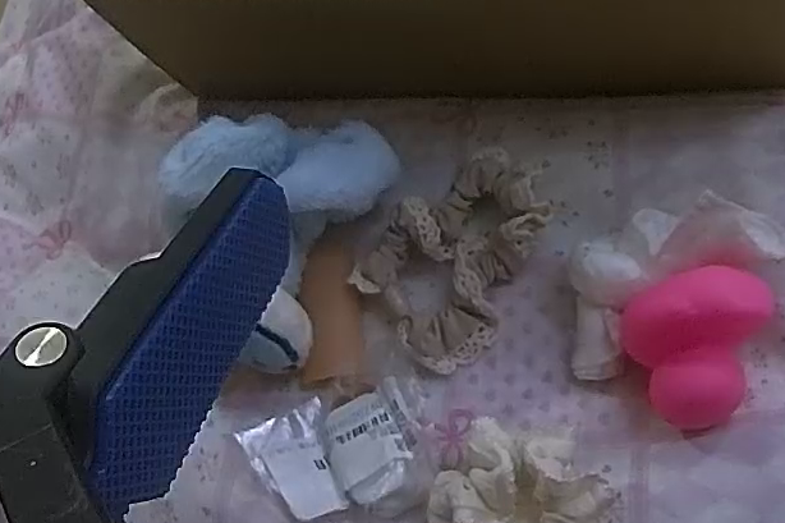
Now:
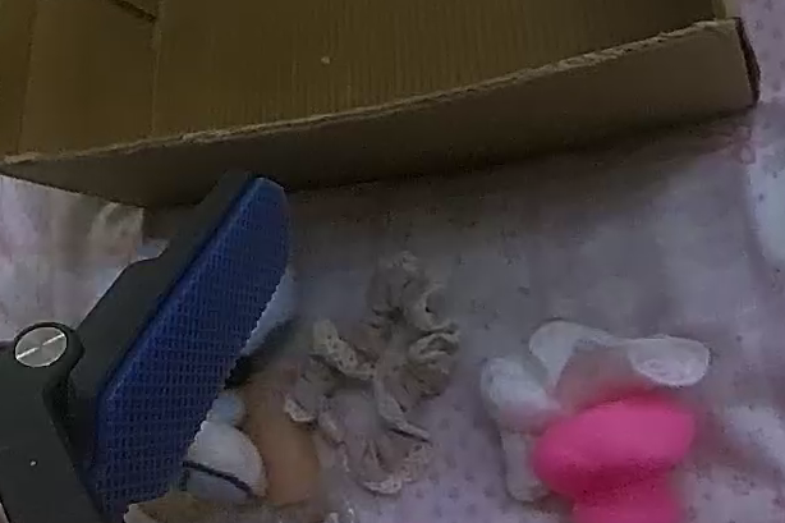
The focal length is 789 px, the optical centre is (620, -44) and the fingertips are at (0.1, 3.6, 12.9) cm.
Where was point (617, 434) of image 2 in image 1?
[718, 288]
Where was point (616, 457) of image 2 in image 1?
[718, 305]
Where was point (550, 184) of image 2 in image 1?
[633, 111]
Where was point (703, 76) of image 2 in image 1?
out of view
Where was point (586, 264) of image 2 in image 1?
[670, 172]
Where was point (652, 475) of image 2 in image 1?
[735, 338]
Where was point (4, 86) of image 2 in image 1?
out of view
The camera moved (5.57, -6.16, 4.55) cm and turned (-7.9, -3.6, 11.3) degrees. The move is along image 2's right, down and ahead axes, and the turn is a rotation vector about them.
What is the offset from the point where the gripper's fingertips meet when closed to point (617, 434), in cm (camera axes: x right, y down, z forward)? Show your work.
Same point in image 1: (718, 288)
Lens distortion: too large to triangulate
Depth ≈ 16.8 cm
Right of the camera ≈ -0.1 cm
Down from the camera ≈ 11.7 cm
From the fingertips = (right, down, depth) - fingertips = (-0.1, 11.7, 16.8) - (0.1, 3.6, 12.9) = (-0.2, 8.1, 3.9) cm
Between the fingers? no
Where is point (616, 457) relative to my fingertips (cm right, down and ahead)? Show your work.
Same point in image 1: (718, 305)
Lens distortion: too large to triangulate
Depth ≈ 16.5 cm
Right of the camera ≈ -0.1 cm
Down from the camera ≈ 12.2 cm
From the fingertips = (right, down, depth) - fingertips = (-0.1, 12.2, 16.5) - (0.1, 3.6, 12.9) = (-0.2, 8.6, 3.6) cm
Between the fingers? no
